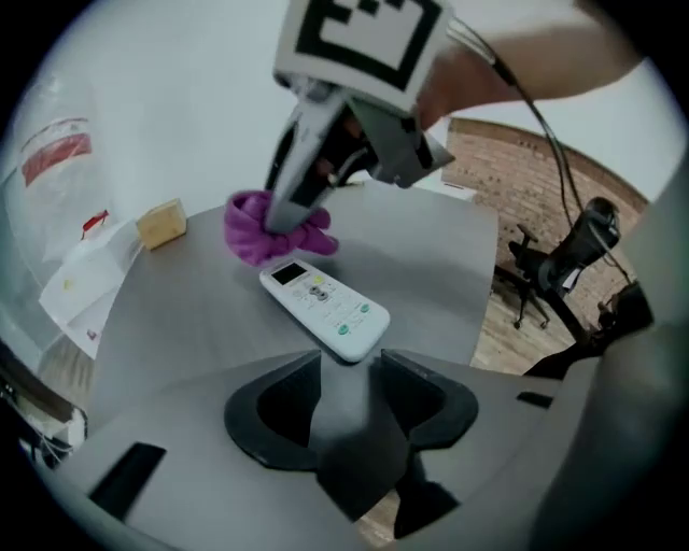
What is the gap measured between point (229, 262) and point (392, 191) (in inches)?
26.24

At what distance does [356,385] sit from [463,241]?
1.037ft

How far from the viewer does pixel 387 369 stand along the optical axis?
0.090 meters

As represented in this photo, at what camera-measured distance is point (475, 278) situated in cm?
18.7

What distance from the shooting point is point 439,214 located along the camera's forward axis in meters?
0.405

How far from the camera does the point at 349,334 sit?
4.25 inches

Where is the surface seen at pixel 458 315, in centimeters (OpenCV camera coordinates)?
(11.1, 4.4, 14.1)

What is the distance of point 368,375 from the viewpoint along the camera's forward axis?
0.337ft

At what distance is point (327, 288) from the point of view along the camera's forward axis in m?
0.140

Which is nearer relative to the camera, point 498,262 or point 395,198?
point 395,198

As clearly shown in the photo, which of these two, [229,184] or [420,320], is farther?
[229,184]

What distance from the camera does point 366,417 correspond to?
0.081 m

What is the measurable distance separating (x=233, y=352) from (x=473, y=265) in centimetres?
31.2

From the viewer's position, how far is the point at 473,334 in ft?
0.405

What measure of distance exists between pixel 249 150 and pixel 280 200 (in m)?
0.656

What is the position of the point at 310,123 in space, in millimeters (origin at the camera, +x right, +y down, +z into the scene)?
(-20, -83, 71)

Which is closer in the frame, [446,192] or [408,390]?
[408,390]

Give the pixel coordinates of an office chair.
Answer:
(571,253)

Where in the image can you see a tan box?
(162, 224)
